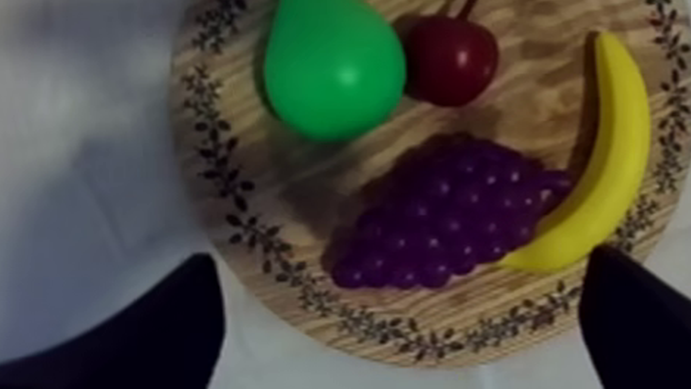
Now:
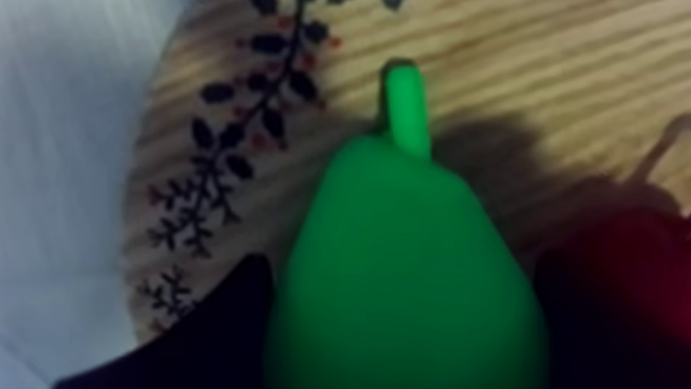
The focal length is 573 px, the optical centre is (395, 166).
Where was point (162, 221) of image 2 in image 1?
[200, 34]
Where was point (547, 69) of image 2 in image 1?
out of view
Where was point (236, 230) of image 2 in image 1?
[236, 38]
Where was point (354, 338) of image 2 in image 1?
[292, 24]
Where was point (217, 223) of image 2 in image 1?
[227, 34]
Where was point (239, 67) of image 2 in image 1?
out of view
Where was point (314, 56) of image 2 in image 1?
out of view
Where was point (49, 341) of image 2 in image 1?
[108, 141]
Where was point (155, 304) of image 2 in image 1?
[188, 87]
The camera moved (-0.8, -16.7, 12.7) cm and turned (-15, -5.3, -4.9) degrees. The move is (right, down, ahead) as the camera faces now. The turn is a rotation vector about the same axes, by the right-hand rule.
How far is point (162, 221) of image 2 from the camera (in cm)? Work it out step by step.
In image 1: (200, 34)
Lens distortion: too large to triangulate
Depth ≈ 14.2 cm
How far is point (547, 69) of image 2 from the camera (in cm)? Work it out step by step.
In image 1: out of view, so can't triangulate
Depth ≈ 13.6 cm
